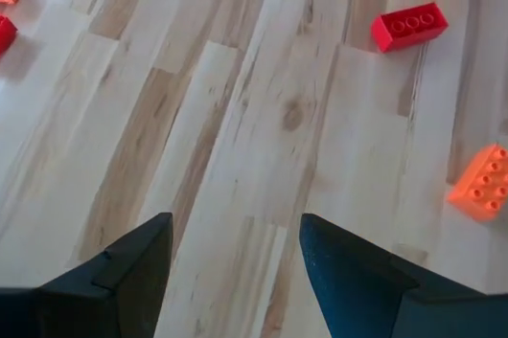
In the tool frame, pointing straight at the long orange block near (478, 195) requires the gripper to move down.
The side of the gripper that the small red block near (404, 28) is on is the right.
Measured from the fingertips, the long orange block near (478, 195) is 27.3 cm away.
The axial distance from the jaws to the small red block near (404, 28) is 24.9 cm.
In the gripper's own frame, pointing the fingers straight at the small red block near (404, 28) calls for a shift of 18.3 cm to the right and 8.9 cm up.
